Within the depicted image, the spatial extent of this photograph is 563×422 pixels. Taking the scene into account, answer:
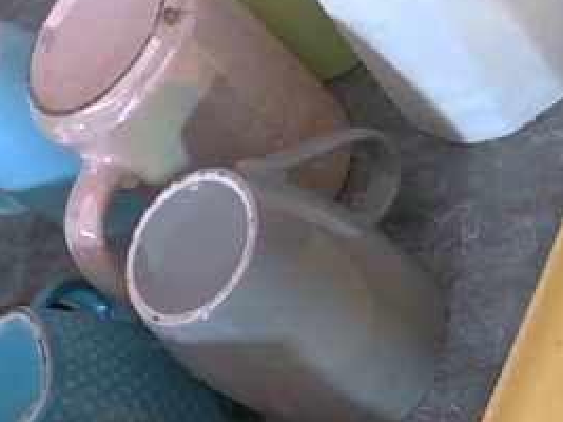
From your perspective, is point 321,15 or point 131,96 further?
point 321,15

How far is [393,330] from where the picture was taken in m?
0.28

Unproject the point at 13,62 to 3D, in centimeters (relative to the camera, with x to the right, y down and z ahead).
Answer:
(-12.0, -6.6, 37.3)

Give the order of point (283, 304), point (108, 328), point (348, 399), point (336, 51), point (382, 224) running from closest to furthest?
point (283, 304), point (348, 399), point (108, 328), point (382, 224), point (336, 51)

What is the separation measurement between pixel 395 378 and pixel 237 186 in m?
0.09

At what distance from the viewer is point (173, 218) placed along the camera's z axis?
10.39 inches

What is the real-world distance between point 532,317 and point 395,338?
1.79 inches

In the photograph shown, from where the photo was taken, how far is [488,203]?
12.59 inches

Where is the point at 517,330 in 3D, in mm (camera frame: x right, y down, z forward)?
(83, 42, 291)

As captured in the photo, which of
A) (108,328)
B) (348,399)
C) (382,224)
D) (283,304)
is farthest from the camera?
(382,224)

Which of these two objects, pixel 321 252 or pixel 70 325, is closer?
pixel 321 252

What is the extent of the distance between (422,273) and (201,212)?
0.10 meters

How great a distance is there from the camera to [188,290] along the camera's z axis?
0.25 metres

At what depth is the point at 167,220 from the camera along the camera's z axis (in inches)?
10.43

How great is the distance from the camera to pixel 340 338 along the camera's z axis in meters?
0.26

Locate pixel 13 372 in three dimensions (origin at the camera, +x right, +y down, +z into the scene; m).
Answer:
(-0.093, 0.056, 0.278)

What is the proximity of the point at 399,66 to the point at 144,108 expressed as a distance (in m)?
0.09

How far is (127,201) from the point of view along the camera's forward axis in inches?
12.07

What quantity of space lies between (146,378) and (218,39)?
0.403ft

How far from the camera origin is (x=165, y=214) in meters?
0.27

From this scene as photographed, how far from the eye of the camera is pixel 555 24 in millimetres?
299

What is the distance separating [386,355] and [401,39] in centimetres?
10.6

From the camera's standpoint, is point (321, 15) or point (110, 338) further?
point (321, 15)
